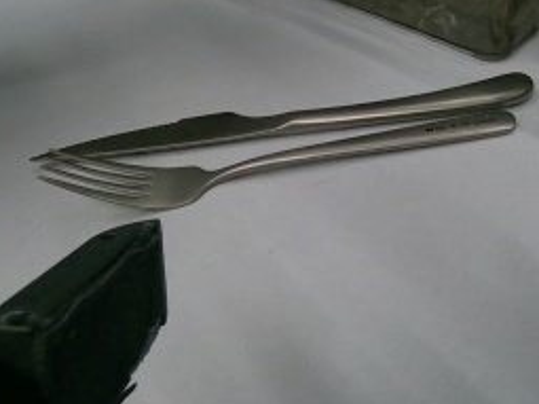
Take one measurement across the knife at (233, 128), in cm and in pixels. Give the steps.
True size: about 21.7 cm
Endpoints: (64, 152), (531, 88)
Size in pixels = sqrt((531 - 64)^2 + (152 - 88)^2) = 471 px
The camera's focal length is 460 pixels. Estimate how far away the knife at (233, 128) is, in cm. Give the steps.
Distance = focal length * true size / size in pixels = 460 * 21.7 / 471 = 21.2 cm
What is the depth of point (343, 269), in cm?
15.9
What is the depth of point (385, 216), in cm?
17.1
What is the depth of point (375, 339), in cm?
14.1
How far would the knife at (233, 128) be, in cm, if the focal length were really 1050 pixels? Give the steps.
Distance = focal length * true size / size in pixels = 1050 * 21.7 / 471 = 48.4 cm
